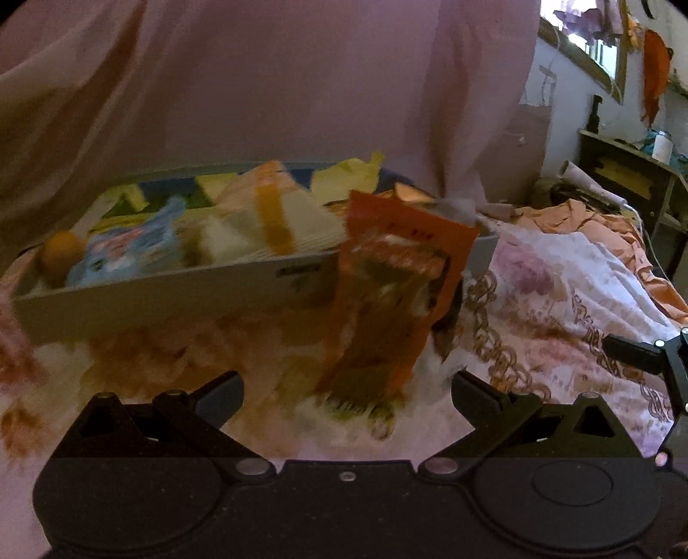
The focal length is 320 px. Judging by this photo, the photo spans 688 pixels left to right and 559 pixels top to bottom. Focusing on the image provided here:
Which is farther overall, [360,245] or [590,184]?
[590,184]

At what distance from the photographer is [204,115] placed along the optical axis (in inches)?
14.31

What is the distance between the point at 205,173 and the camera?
0.34m

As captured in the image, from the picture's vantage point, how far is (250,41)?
33.2cm

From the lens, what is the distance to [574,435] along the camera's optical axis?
0.202ft

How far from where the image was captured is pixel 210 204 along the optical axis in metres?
0.33

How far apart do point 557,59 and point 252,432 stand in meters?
1.11

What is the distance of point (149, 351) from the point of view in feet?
0.63

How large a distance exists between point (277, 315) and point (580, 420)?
0.19 meters

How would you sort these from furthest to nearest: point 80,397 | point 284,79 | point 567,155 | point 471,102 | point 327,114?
point 567,155 > point 471,102 > point 327,114 > point 284,79 > point 80,397

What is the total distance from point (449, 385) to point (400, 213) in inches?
5.50

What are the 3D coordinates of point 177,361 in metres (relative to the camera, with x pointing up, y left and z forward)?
(-0.045, 0.118, 0.198)

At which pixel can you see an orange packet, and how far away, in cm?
[389, 297], 18.6 cm

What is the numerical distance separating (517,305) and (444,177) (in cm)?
38.1

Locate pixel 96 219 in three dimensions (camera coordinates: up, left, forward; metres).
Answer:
(0.081, 0.265, 0.256)

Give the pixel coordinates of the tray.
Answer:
[172,297]

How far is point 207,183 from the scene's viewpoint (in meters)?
0.34

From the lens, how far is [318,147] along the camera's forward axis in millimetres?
447

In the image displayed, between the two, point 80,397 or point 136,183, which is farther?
point 136,183
